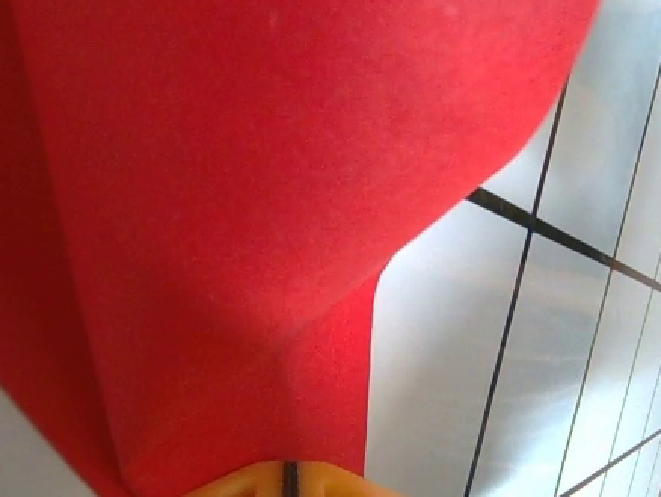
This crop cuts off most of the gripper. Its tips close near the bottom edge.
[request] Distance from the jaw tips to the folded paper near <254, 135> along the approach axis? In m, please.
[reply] 0.005
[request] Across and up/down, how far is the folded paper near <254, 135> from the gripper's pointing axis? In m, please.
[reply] left by 0.005, up by 0.055
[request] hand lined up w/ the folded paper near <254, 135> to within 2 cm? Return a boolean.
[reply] false
